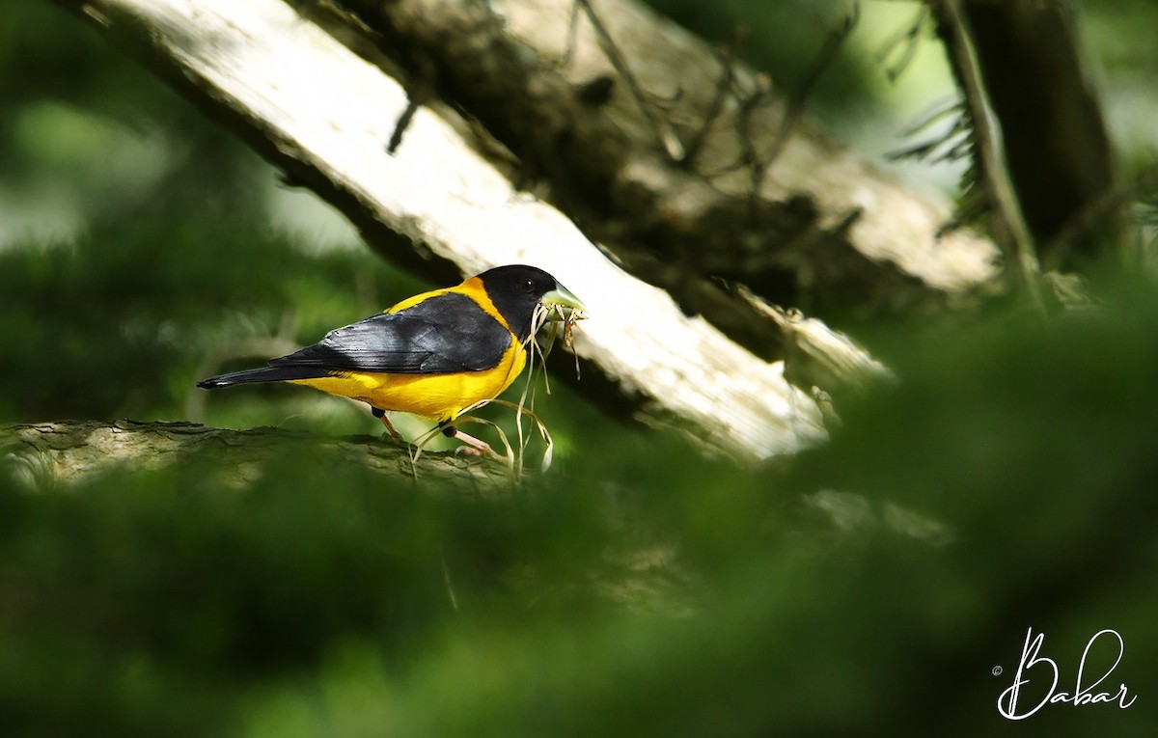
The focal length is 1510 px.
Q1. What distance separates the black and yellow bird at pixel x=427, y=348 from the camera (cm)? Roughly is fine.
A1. That's 80 cm.

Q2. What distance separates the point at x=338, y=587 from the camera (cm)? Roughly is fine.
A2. That's 54 cm.

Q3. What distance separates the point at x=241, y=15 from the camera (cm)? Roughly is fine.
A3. That's 95 cm.

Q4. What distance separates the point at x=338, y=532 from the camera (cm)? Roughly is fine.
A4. That's 54 cm.

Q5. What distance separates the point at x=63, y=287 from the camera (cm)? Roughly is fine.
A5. That's 111 cm.

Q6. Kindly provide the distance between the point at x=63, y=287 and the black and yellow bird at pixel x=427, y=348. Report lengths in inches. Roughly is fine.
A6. Straight line: 17 in.

